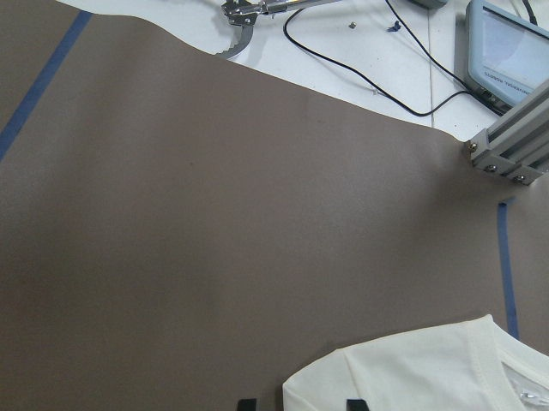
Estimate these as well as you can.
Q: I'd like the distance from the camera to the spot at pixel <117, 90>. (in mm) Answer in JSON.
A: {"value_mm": 308}
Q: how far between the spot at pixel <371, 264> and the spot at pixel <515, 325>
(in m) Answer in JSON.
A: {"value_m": 0.13}
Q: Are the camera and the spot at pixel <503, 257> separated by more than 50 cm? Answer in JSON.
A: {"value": false}
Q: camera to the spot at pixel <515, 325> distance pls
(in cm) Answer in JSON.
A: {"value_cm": 32}
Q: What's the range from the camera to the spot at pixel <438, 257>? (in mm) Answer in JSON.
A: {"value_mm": 325}
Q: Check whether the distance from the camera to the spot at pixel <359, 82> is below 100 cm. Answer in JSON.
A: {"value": true}
